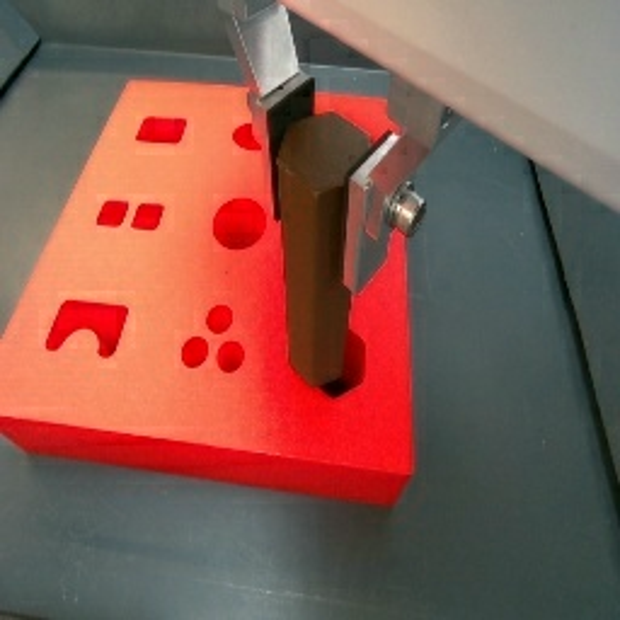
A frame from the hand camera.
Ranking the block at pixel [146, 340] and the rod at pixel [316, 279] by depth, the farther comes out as the block.
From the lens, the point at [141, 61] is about 421 millimeters away.
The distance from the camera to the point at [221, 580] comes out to 203 millimeters.
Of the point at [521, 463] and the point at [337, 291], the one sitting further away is the point at [521, 463].
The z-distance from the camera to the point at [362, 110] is 299 millimeters.
